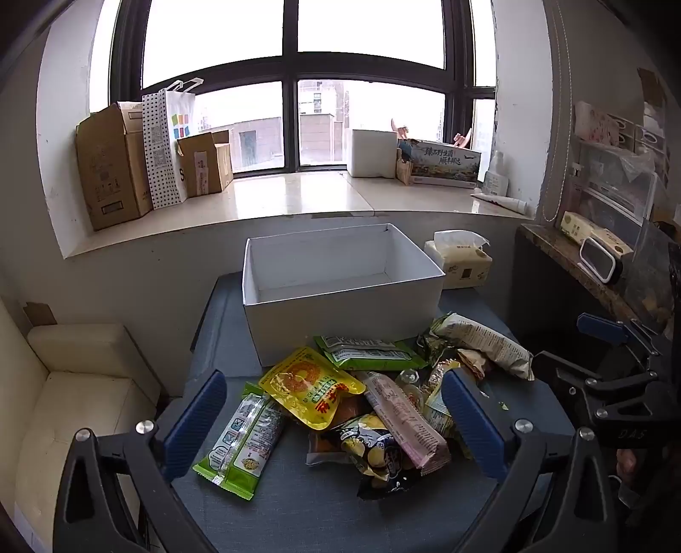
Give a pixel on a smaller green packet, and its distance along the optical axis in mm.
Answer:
(243,443), 257 mm

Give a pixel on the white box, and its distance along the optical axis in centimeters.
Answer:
[341, 315], 34.8 centimeters

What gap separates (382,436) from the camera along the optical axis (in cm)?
24.4

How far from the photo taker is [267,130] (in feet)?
2.88

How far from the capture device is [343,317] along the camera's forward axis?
1.155 feet

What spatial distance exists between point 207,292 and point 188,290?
0.06 metres

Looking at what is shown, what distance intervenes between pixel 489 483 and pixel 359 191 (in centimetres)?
72.4

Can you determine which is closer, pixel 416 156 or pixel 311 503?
pixel 311 503

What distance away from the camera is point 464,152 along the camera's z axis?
2.511 ft

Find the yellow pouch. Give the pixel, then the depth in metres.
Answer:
(313, 385), 0.290 metres

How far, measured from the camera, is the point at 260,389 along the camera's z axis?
328 millimetres

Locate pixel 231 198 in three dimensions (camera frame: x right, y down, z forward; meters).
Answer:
(-0.301, -0.278, 0.676)

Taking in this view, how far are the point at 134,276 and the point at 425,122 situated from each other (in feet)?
4.09

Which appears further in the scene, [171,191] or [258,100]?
[258,100]

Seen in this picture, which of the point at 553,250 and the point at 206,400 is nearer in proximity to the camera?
the point at 206,400

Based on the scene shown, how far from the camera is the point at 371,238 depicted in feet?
1.71

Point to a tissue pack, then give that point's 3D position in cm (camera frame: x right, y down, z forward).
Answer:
(462, 264), at (26.2, -6.3, 49.6)

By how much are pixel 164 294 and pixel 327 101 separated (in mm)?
923

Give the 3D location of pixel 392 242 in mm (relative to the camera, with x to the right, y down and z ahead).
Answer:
(115, -107, 520)

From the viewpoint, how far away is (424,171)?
0.80 meters

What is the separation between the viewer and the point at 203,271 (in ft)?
1.88
